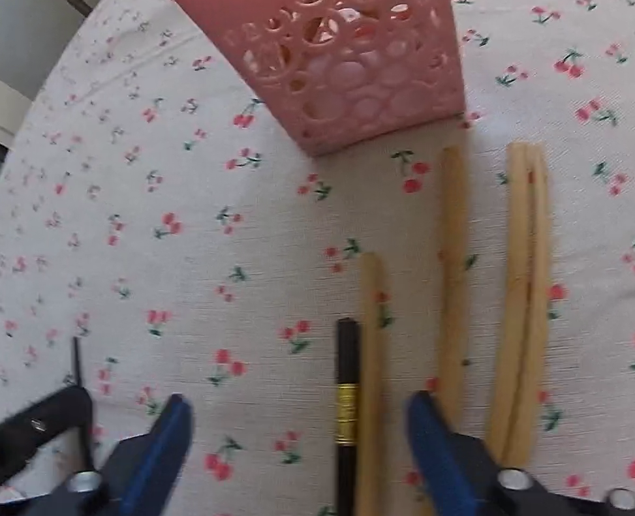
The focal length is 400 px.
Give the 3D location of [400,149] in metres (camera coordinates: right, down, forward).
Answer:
(0.032, -0.042, 0.150)

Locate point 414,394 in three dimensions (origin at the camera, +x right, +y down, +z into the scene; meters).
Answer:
(0.028, 0.038, 0.108)

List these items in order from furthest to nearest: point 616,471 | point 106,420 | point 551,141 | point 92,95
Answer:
point 92,95 > point 106,420 > point 551,141 > point 616,471

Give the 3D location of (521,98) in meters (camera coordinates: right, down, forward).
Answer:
(0.082, -0.066, 0.139)

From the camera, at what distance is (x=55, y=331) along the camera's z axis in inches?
7.58

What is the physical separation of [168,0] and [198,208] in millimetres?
222

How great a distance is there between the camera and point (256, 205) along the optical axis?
0.543ft

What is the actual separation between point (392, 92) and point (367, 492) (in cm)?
13.4

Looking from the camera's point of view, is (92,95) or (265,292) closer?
(265,292)

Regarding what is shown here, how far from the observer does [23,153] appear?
29.5 centimetres

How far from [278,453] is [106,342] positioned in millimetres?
105

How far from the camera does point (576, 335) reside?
0.348 ft

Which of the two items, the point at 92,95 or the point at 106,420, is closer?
the point at 106,420

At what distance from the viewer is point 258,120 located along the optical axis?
0.599 ft

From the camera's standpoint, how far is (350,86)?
0.419ft

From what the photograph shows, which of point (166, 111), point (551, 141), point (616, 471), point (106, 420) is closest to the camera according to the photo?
point (616, 471)

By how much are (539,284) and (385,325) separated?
0.053 meters

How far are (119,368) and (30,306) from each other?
0.106m

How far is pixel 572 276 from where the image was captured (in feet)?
0.368

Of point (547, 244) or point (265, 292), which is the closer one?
point (547, 244)

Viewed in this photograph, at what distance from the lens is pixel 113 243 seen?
19.3 centimetres

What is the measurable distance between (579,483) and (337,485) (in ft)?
0.262

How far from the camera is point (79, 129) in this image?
25.4cm
